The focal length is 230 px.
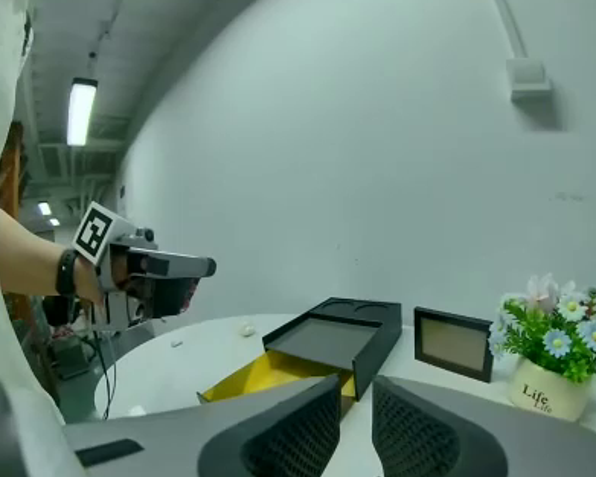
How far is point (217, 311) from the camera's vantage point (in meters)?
1.215

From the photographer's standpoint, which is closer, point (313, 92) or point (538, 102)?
point (538, 102)

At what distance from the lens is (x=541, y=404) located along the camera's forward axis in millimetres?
140

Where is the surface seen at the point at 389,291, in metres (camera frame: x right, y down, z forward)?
(0.242, 0.142, 0.569)

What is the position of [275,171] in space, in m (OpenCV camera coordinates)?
(-0.084, -0.234, 0.822)

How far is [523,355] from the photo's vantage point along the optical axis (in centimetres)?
18.7

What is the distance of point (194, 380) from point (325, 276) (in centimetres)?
45.4

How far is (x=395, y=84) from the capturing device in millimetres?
515

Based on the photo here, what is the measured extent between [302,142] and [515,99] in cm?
59.6

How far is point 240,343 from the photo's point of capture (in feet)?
1.902

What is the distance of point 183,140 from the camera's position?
1301 mm

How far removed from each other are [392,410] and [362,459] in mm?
223

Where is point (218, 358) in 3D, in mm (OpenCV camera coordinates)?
(-200, 278, 513)

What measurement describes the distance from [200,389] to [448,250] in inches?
24.15

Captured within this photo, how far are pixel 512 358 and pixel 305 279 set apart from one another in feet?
2.059

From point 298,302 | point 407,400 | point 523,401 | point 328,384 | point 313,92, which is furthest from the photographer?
point 298,302

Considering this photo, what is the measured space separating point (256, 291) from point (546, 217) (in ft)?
3.219

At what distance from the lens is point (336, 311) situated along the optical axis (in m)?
0.517

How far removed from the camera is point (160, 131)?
156.8 cm

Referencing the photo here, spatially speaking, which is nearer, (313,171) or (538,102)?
(538,102)

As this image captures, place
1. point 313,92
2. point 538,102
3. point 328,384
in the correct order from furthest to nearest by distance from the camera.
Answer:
1. point 313,92
2. point 538,102
3. point 328,384

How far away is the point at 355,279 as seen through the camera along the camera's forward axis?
25.13 inches

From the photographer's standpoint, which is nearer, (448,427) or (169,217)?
(448,427)
